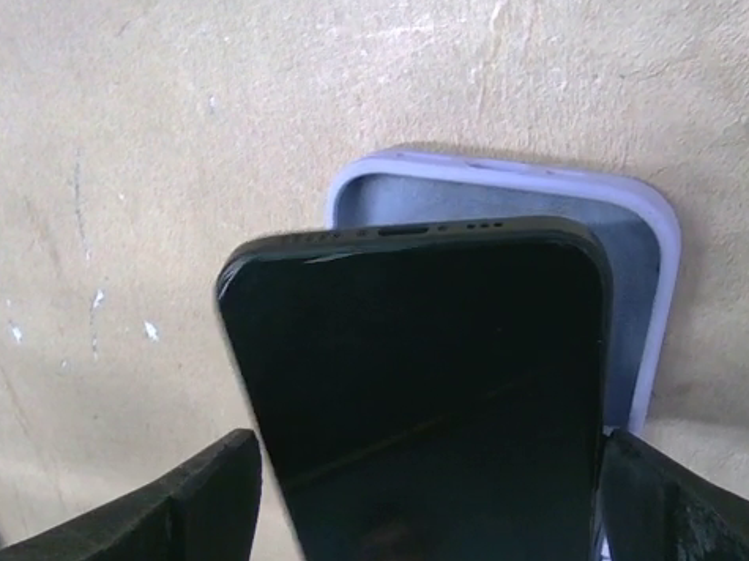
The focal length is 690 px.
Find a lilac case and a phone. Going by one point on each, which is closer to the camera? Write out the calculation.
Lilac case: pixel (402, 185), depth ≈ 15.1 cm
Phone: pixel (417, 331), depth ≈ 12.9 cm
Depths: 12.9 < 15.1
Closer to the camera: phone
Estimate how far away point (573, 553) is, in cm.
16.1
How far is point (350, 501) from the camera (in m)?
0.16
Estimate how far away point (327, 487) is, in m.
0.15
